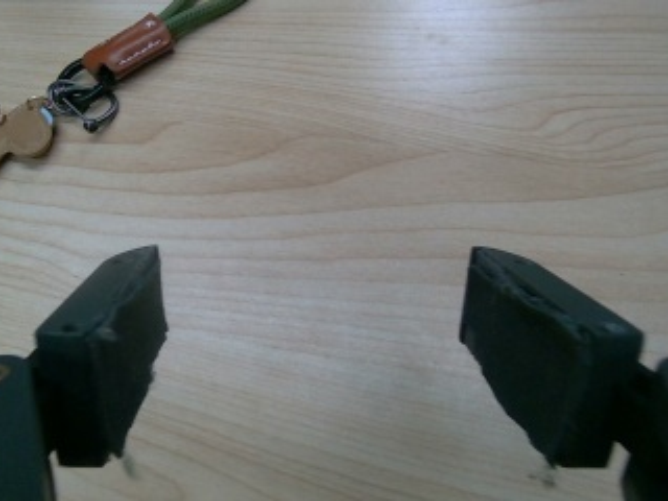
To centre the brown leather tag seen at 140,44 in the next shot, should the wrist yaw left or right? left
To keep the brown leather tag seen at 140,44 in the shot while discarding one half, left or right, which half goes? right
